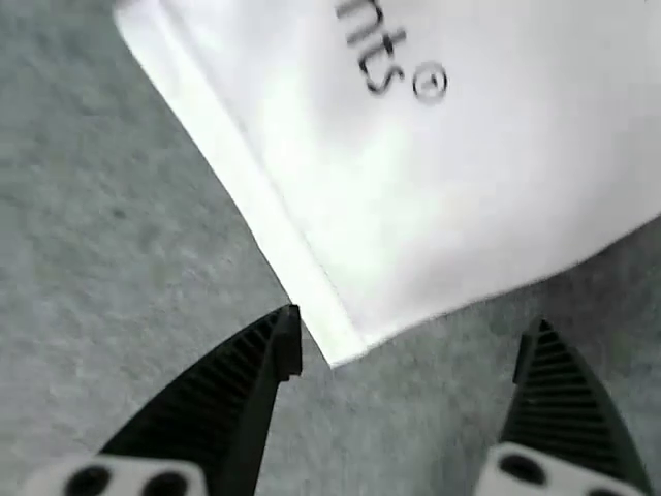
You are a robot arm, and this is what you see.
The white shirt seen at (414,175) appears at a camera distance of 175 mm.
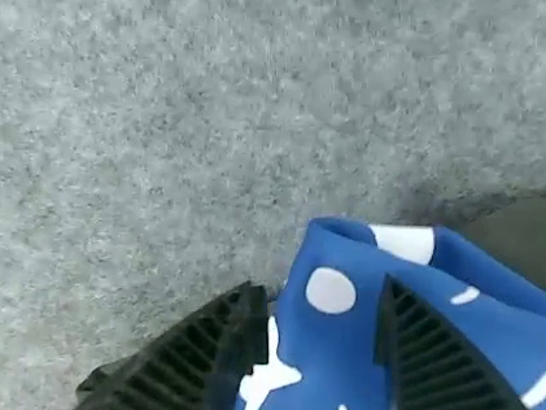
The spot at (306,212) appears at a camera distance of 169 mm.
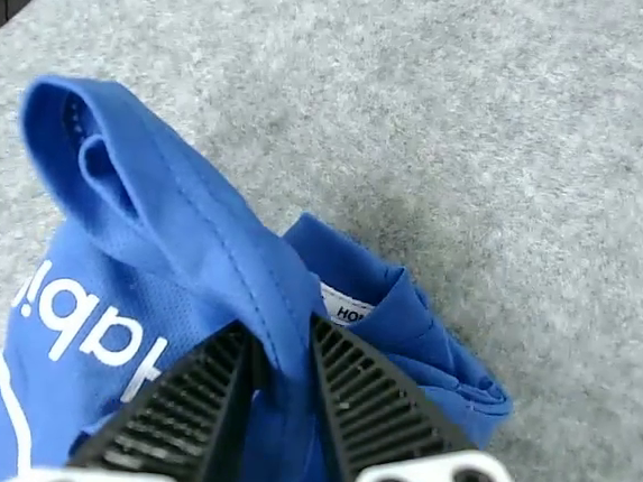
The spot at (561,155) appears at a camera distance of 213 mm.
